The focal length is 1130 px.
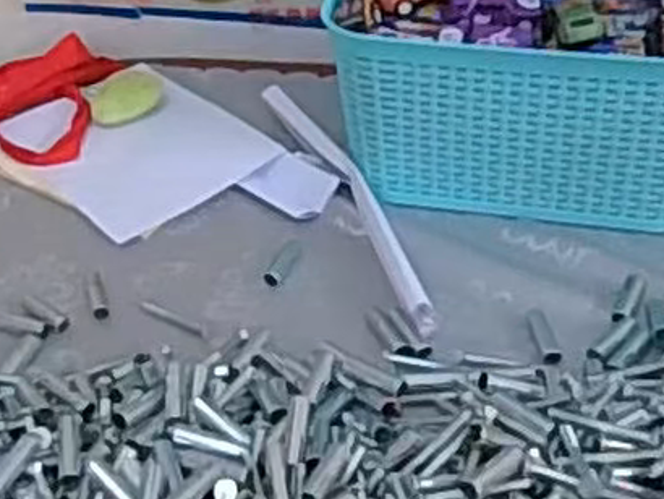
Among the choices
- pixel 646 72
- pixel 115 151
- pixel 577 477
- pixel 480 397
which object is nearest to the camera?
pixel 577 477

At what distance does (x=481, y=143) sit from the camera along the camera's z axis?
0.762 metres

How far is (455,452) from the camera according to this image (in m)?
0.590

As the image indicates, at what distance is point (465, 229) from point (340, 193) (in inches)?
3.66

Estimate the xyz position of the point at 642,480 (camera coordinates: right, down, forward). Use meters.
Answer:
(0.154, 0.115, 0.584)

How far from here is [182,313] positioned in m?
0.727

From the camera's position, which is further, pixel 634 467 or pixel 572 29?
pixel 572 29

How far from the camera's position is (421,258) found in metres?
0.759

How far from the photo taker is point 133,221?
2.649ft

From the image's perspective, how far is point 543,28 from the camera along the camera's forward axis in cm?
73.0

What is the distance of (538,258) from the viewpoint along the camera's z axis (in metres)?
0.759

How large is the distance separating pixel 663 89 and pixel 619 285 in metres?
0.125

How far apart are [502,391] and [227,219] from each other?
0.256m

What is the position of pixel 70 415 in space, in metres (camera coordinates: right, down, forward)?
(-0.146, 0.093, 0.625)

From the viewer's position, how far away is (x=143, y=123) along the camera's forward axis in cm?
89.9

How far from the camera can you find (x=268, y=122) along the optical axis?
2.894 ft

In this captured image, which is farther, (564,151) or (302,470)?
(564,151)

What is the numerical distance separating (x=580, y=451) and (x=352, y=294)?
195 millimetres

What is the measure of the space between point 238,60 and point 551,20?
0.391 m

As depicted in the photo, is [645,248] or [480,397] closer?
[480,397]

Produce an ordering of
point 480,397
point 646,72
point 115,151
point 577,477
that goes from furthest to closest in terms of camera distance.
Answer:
1. point 115,151
2. point 646,72
3. point 480,397
4. point 577,477

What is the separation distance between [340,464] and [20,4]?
621 mm

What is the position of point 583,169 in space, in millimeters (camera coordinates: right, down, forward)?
(165, -53, 755)
